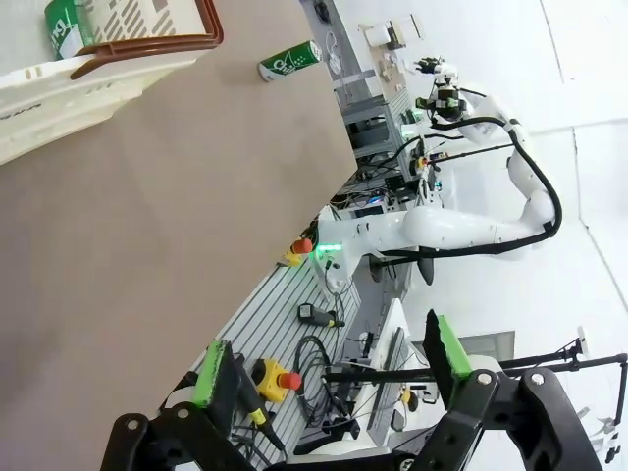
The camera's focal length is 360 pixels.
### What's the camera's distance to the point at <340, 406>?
37.8 inches

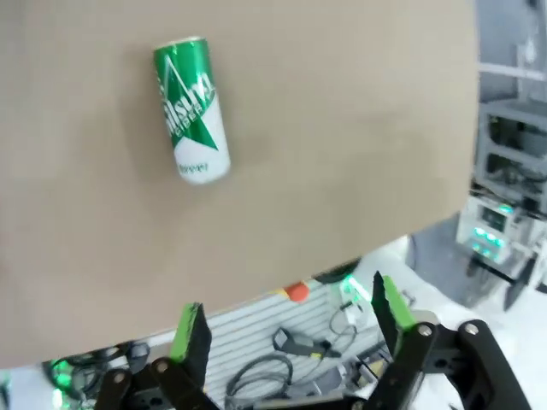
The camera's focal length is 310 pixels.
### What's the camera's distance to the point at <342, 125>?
15.1 inches

